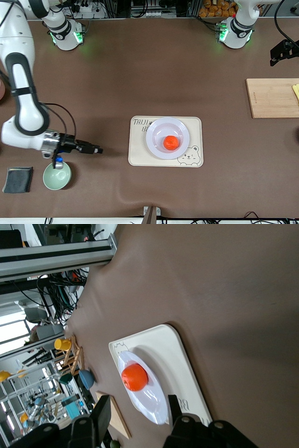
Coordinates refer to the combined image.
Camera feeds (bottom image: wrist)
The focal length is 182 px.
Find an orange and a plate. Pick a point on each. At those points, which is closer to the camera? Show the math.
Orange: at (134, 377), depth ≈ 47.9 cm
Plate: at (151, 404), depth ≈ 55.6 cm
Comparison: 47.9 < 55.6
Closer: orange
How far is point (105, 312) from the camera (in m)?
0.606
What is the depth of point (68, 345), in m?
1.126
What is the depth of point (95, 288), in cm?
59.4
